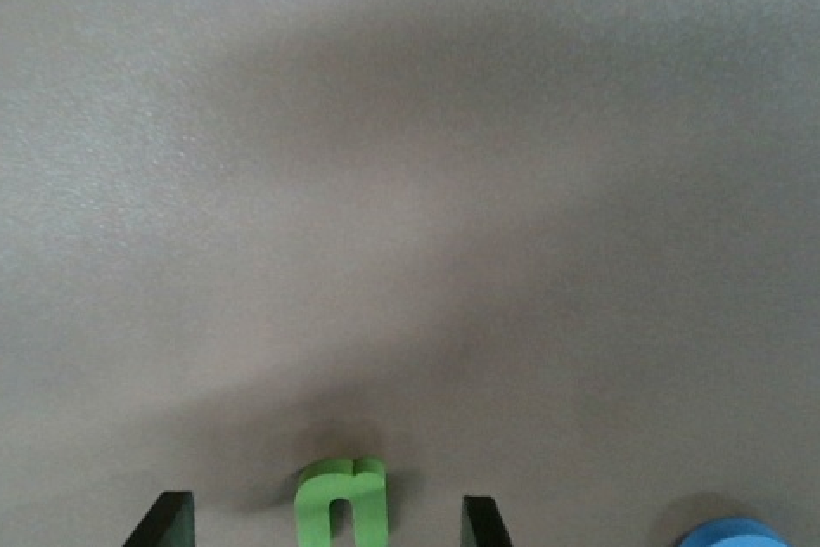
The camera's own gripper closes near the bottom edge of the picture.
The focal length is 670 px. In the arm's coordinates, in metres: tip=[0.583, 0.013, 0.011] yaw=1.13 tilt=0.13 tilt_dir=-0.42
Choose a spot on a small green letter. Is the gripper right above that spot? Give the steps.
Small green letter: at (331, 480)
Going straight down, the gripper lands at: (329, 520)
Offset right in the image: about 0.001 m
Offset up in the image: about 0.012 m
Image right, in the arm's axes = (cos(yaw), sin(yaw)) = (cos(1.13), sin(1.13)) = (0.427, 0.904)
Image up, in the arm's axes = (-sin(yaw), cos(yaw)) = (-0.904, 0.427)
Move = offset right * image right + offset up * image up = 0.001 * (0.427, 0.904) + 0.012 * (-0.904, 0.427) = (-0.010, 0.006) m
Goal = tip + move = (0.583, 0.013) + (-0.010, 0.006) = (0.573, 0.019) m
Distance to move = sqrt((-0.010)^2 + 0.006^2) = 0.012 m
Lined up (within 0.02 m)? 0.012 < 0.02, so yes
